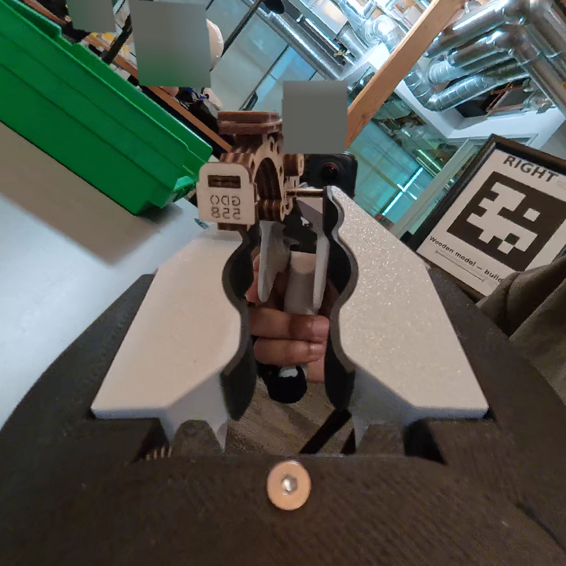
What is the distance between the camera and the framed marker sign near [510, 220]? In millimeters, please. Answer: About 653 millimetres.
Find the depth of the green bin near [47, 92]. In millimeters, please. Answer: About 361 millimetres.
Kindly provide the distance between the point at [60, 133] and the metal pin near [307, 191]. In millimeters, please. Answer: About 348 millimetres.
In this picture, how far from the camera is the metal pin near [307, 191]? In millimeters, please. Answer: About 165 millimetres.
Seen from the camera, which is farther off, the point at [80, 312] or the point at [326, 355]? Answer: The point at [80, 312].
